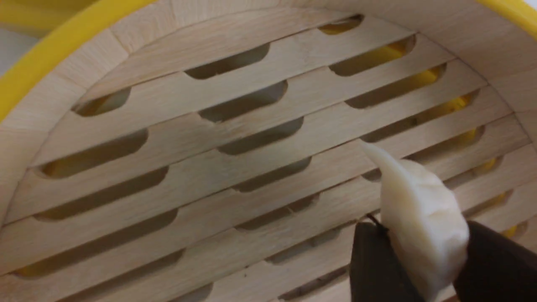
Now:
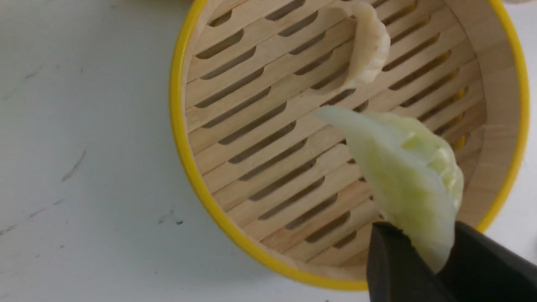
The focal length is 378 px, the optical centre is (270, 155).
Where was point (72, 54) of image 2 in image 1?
out of view
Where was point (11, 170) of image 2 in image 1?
out of view
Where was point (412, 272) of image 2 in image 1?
on the gripper
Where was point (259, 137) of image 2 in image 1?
out of view
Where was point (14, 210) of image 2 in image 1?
out of view
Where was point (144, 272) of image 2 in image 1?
out of view
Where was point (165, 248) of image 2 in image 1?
out of view
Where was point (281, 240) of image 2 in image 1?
out of view
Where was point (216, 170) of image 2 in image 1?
out of view
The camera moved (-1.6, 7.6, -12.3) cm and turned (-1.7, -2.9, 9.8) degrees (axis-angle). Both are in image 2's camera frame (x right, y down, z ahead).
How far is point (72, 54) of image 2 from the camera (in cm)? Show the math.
Same point in image 1: out of view, so can't triangulate
Depth by eye: about 26.5 cm
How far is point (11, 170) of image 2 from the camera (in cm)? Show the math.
Same point in image 1: out of view, so can't triangulate
Depth by eye: about 25.6 cm
